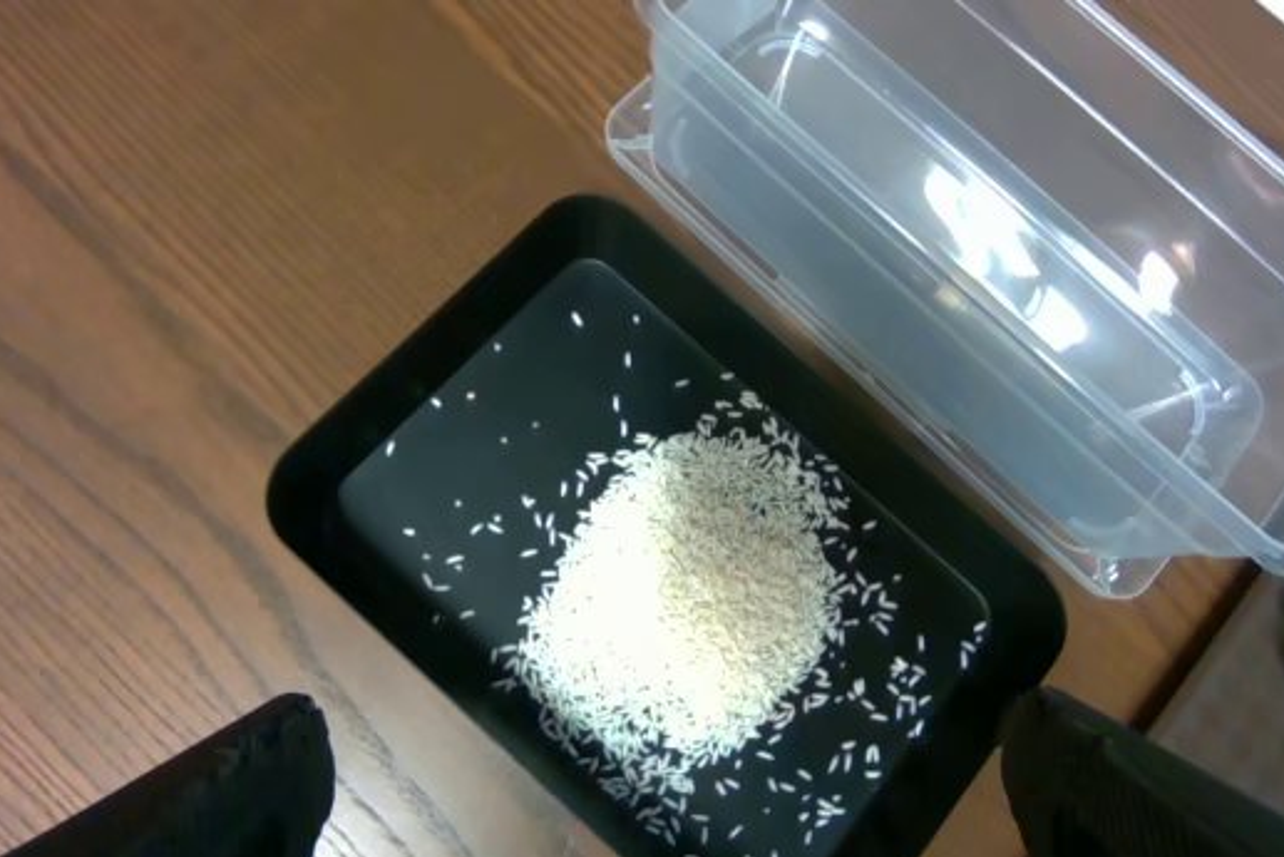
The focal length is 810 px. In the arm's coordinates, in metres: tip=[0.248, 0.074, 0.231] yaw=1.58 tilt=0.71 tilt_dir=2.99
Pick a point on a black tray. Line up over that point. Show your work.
Black tray: pixel (587, 264)
Spot straight below the gripper: (571, 674)
Error right in the picture ≈ 0.000 m
Error up in the picture ≈ 0.178 m
Picture right, in the arm's axes = (cos(yaw), sin(yaw)) = (cos(1.58), sin(1.58)) = (-0.009, 1.000)
Picture up, in the arm's axes = (-sin(yaw), cos(yaw)) = (-1.000, -0.009)
Move = error right × picture right + error up × picture up = 0.000 × (-0.009, 1.000) + 0.178 × (-1.000, -0.009) = (-0.178, -0.002) m
Target = tip + move = (0.248, 0.074) + (-0.178, -0.002) = (0.070, 0.072) m
Length of the move = √((-0.178)² + (-0.002)²) = 0.178 m
Lined up already (within 0.02 m)? 0.178 ≥ 0.02, so no
